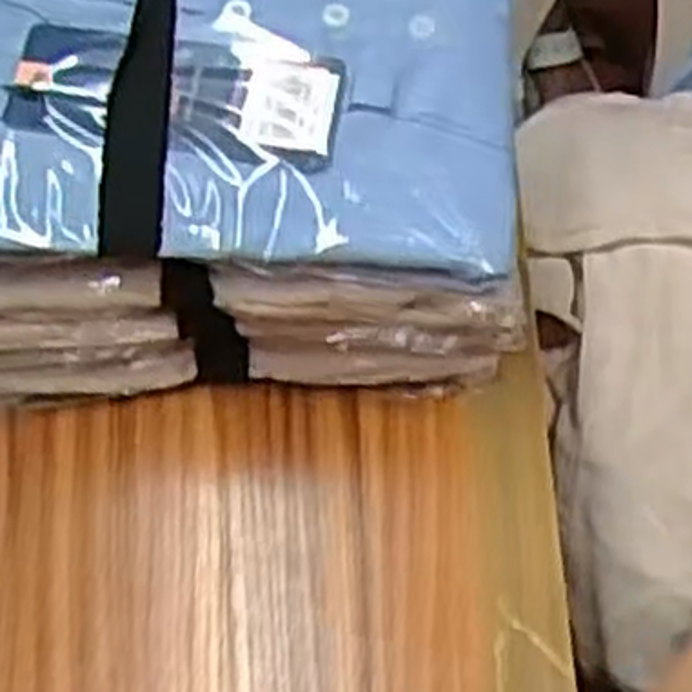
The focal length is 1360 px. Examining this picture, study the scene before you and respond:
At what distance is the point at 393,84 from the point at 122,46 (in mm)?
103

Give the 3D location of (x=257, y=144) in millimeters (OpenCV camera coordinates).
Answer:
(-32, -72, 497)

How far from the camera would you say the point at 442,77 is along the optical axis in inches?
20.13

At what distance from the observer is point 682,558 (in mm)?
758

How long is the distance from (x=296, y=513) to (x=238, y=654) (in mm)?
63

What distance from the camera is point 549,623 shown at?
1.671 feet

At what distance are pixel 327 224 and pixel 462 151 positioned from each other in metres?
0.057

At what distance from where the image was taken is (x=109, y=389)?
55.9cm

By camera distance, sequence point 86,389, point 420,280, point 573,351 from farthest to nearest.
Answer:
point 573,351 > point 86,389 > point 420,280

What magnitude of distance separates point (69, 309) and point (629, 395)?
1.216ft

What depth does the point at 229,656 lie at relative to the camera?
50.6 centimetres

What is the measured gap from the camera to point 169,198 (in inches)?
19.55

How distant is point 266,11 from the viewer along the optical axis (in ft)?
1.713

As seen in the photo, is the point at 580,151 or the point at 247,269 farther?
the point at 580,151

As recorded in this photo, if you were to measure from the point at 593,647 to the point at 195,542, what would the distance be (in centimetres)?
33.2

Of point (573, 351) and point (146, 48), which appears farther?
point (573, 351)

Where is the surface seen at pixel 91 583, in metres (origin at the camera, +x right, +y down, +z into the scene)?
(-0.099, 0.092, 0.525)

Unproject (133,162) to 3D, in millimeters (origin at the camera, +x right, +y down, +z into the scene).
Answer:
(-76, -66, 500)

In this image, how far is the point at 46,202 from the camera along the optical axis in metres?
0.486

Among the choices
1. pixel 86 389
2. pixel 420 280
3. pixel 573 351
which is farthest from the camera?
pixel 573 351

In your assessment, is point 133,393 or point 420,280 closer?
point 420,280

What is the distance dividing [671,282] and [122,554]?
39.1 centimetres

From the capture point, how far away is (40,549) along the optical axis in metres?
0.529
